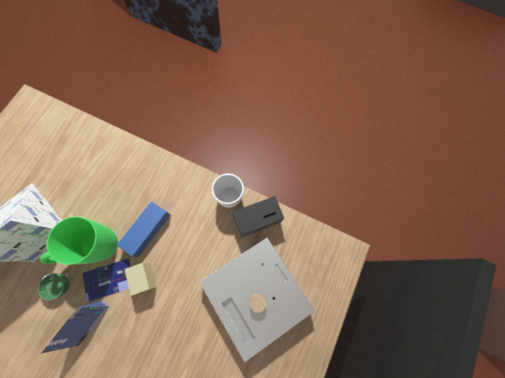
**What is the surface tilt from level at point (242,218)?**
Approx. 0 deg

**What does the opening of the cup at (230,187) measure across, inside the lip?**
Approx. 2.1 inches

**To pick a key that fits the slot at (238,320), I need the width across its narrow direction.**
Approx. 0.7 inches

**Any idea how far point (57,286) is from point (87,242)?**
Approx. 3.5 inches

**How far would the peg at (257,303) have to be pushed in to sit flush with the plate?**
Approx. 0.7 inches

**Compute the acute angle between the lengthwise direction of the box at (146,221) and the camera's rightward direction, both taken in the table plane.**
Approx. 57 deg

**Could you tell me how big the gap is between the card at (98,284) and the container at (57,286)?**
Approx. 0.9 inches

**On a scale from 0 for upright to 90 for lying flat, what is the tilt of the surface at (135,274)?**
Approx. 90 deg

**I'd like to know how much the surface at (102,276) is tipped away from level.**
Approx. 0 deg

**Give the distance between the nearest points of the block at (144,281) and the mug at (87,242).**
Approx. 1.8 inches

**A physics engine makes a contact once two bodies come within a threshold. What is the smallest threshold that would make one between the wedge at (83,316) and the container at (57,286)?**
Approx. 2.4 inches

